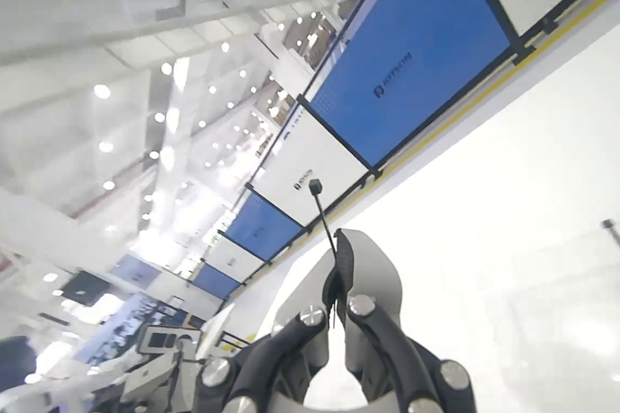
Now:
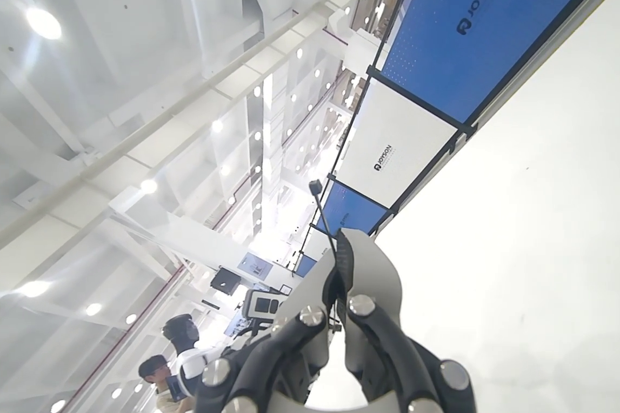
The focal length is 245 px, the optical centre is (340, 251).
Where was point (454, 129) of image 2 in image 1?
[366, 169]
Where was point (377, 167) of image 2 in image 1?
[296, 186]
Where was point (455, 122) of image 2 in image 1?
[366, 164]
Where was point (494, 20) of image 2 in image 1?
[400, 95]
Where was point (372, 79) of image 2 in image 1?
[301, 107]
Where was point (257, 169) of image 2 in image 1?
[152, 155]
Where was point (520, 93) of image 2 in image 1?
[412, 183]
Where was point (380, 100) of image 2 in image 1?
[306, 126]
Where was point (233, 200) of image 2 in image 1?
[112, 186]
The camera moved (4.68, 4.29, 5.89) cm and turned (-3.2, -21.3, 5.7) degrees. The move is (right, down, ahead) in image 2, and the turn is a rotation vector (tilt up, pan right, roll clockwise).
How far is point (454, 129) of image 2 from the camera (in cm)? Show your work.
Same point in image 1: (366, 169)
Lens distortion: small
Without the rotation = (366, 169) rotated by (3.2, 21.3, -5.7) degrees = (458, 136)
Disparity in y = 136 − 129 = 7 px, too small to triangulate
Estimated depth ≈ 236.1 cm
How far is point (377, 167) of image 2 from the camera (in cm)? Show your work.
Same point in image 1: (296, 186)
Lens distortion: small
Without the rotation = (296, 186) rotated by (3.2, 21.3, -5.7) degrees = (381, 171)
Disparity in x = 381 − 377 = 4 px, too small to triangulate
Estimated depth ≈ 299.8 cm
